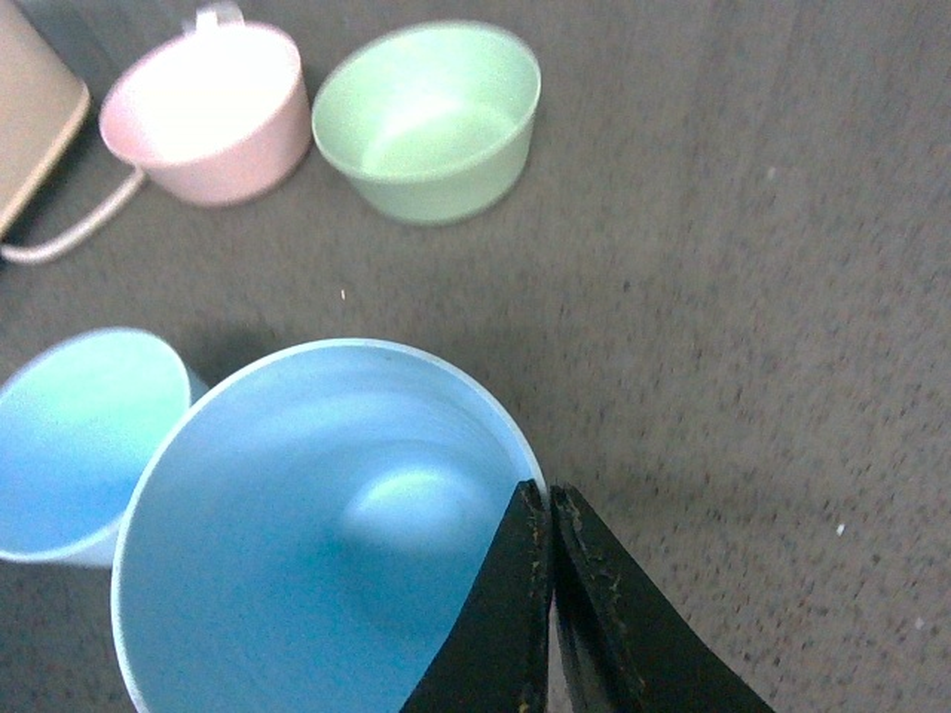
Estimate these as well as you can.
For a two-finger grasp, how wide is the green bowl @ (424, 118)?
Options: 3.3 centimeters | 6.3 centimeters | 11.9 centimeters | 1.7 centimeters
11.9 centimeters
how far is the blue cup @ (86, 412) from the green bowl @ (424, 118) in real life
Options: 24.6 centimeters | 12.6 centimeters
24.6 centimeters
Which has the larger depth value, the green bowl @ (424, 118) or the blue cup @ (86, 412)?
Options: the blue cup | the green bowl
the green bowl
